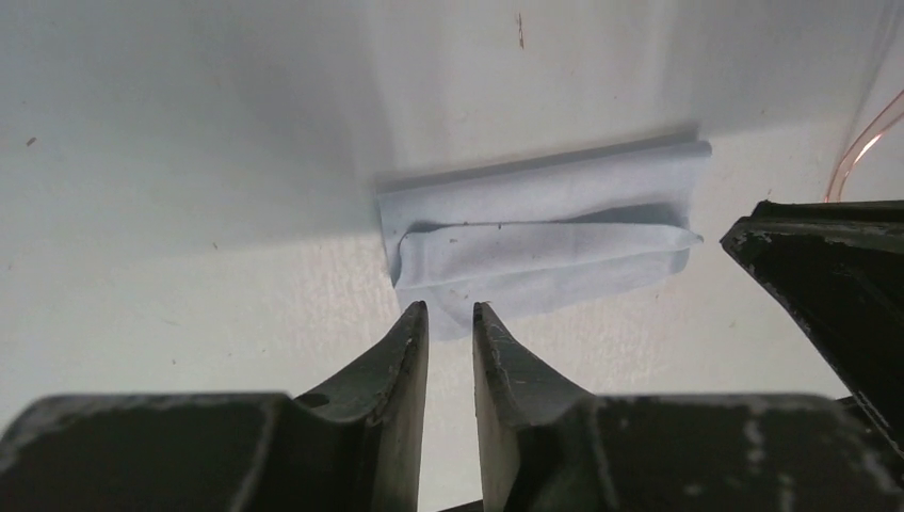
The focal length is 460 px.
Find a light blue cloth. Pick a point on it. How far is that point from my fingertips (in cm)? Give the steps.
Where the fingertips would meet: at (449, 312), depth ≈ 14.9 cm
Light blue cloth: at (537, 235), depth ≈ 19.1 cm
Forward = object depth - fingertip depth = 19.1 - 14.9 = 4.2 cm
Right of the fingertips ≈ 3.6 cm
Down from the fingertips ≈ -2.7 cm
Total distance = √(forward² + right² + down²) = √(4.2² + 3.6² + (-2.7)²) = 6.2 cm
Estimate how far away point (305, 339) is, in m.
0.184
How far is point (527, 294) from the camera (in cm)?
20.3
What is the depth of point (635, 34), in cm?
16.5
